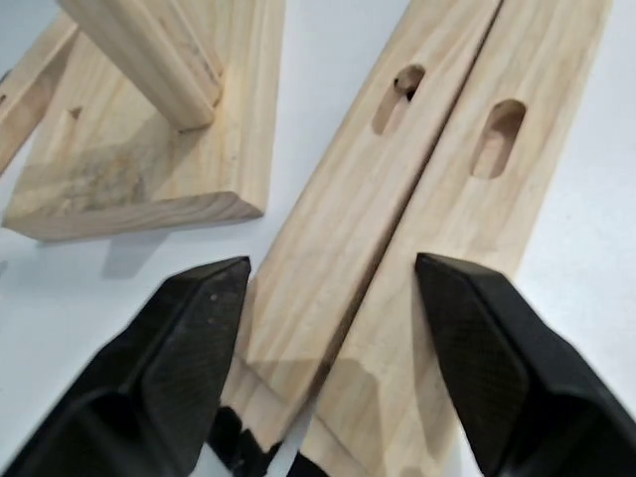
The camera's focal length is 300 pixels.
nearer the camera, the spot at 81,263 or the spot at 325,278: the spot at 325,278
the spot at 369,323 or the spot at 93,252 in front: the spot at 369,323
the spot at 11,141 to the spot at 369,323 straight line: 0.27 metres
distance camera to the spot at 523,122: 0.10 metres
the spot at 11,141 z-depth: 0.21 metres
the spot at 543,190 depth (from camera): 0.09 metres
